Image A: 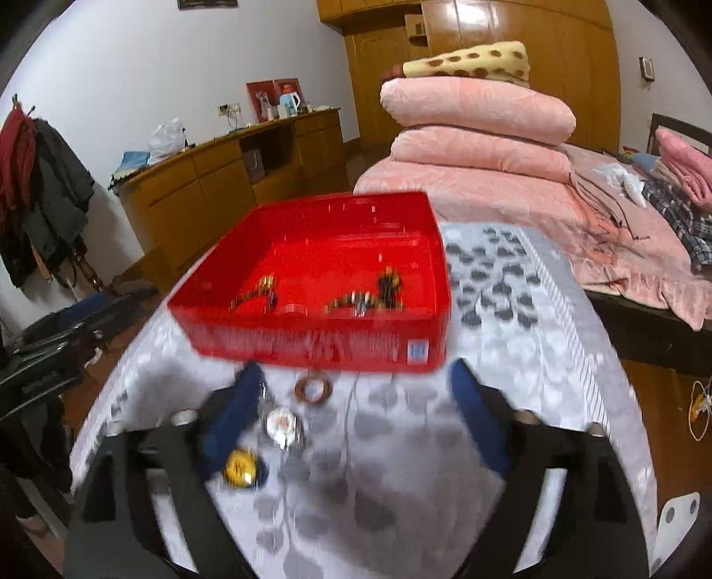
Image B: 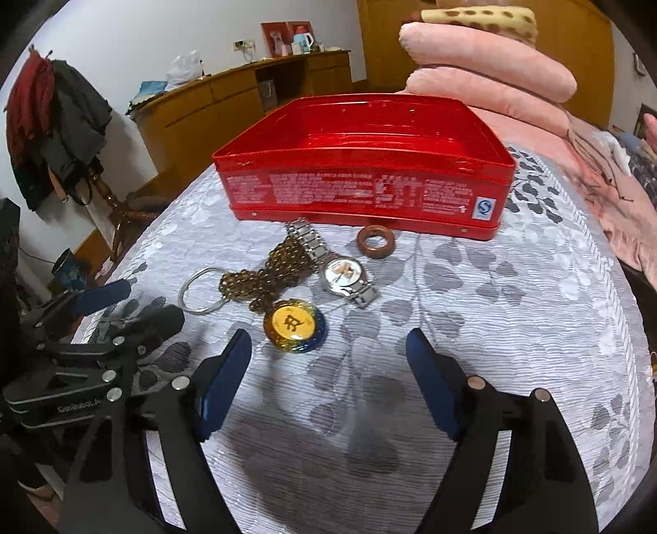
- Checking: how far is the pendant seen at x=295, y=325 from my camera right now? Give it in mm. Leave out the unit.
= 142
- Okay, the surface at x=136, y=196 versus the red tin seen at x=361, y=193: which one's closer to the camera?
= red tin seen at x=361, y=193
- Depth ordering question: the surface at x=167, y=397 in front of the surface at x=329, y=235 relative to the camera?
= Yes
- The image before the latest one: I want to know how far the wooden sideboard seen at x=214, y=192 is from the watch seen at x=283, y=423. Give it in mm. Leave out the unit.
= 1685
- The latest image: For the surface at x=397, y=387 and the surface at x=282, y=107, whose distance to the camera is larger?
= surface at x=282, y=107
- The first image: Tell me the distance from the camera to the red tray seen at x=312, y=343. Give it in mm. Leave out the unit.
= 194
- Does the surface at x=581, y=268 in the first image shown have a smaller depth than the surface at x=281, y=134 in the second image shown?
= No
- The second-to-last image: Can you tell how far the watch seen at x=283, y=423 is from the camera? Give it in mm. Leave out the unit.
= 179
